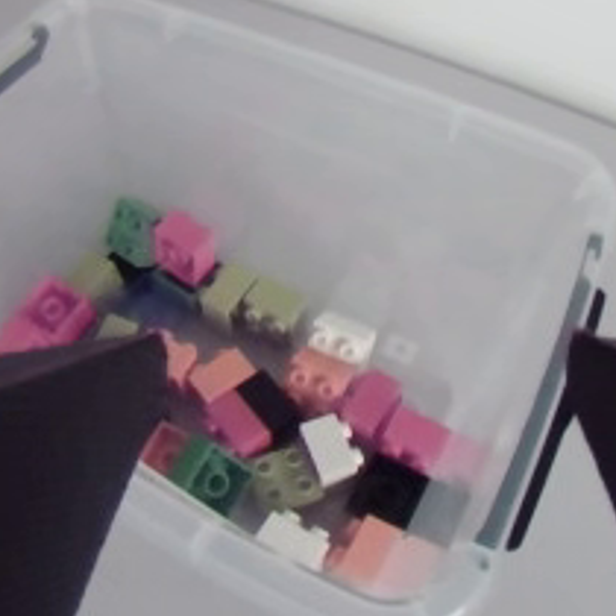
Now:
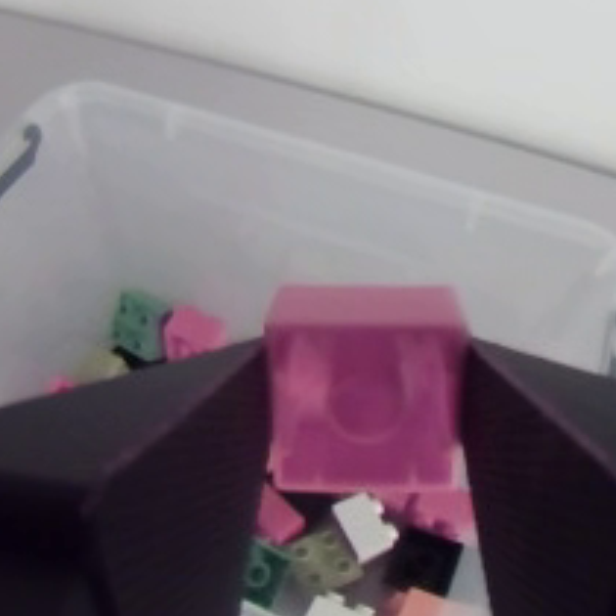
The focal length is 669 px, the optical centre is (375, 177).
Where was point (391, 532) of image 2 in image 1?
[357, 457]
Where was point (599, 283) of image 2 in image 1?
[577, 205]
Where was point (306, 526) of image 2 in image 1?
[272, 441]
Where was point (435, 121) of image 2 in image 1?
[453, 64]
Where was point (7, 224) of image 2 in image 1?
[8, 118]
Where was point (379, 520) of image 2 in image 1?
[346, 444]
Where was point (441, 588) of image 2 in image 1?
[402, 520]
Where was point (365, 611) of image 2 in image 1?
[320, 534]
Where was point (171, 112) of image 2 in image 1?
[172, 17]
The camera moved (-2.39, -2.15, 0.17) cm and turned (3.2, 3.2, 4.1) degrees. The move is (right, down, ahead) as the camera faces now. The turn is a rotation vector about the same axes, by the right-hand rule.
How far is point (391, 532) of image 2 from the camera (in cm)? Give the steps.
Match in image 1: (357, 457)
Lens distortion: too large to triangulate
Depth ≈ 29.8 cm
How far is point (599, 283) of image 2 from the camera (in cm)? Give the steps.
Match in image 1: (577, 205)
Lens distortion: too large to triangulate
Depth ≈ 25.2 cm
